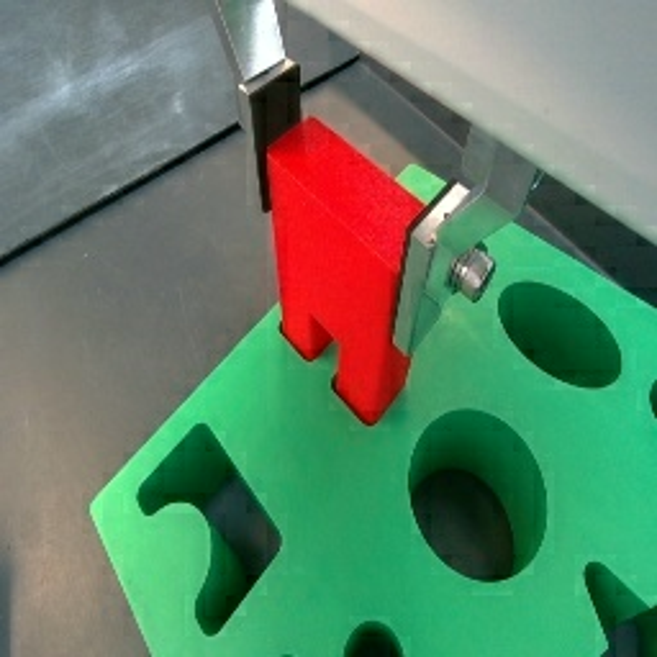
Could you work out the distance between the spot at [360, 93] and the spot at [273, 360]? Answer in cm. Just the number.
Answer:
26.8
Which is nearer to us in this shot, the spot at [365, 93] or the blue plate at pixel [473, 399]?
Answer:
not in view
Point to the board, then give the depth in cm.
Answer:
[283, 465], 17.4 cm
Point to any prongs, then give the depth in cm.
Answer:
[365, 388], 16.9 cm
